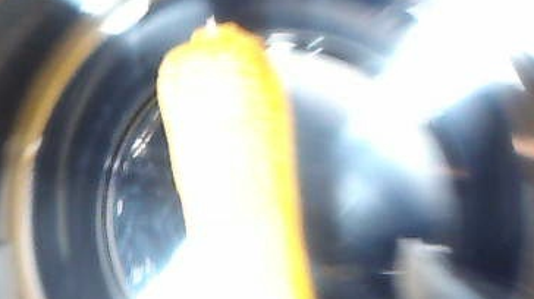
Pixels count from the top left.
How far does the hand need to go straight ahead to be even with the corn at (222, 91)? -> About 0.056 m.
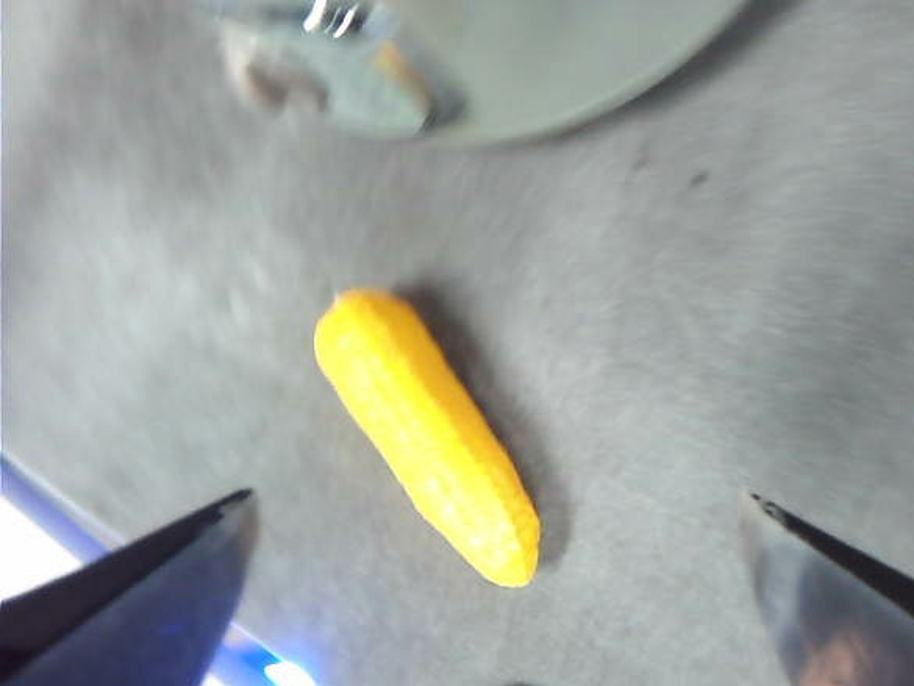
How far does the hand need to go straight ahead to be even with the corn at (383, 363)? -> About 0.139 m.
